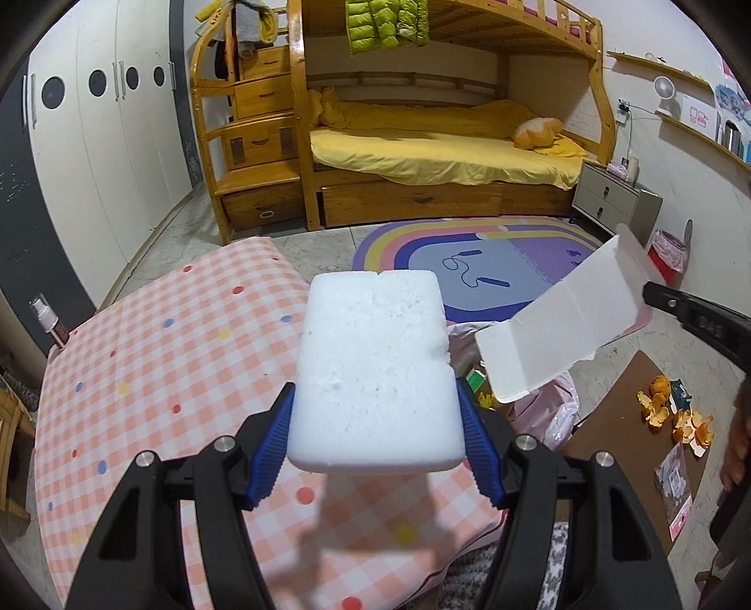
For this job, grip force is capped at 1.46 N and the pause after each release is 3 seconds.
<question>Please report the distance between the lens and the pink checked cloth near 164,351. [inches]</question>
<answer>Roughly 9.8 in from the viewpoint.</answer>
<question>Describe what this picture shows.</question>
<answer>A gripper with blue pads holds a white block in a bedroom with a wooden bunk bed, a pink checked surface and a colourful rug, while a second gripper at the right holds a white sheet-like piece.</answer>
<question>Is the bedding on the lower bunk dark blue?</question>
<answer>No, the bedding on the lower bunk is yellow.</answer>
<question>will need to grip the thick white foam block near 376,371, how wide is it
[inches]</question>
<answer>Around 2.5 in, I'd say.</answer>
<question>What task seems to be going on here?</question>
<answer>White packaging pieces are being held by grippers, apparently to be thrown into a lined bin.</answer>
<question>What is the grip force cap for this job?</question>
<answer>1.46 N</answer>
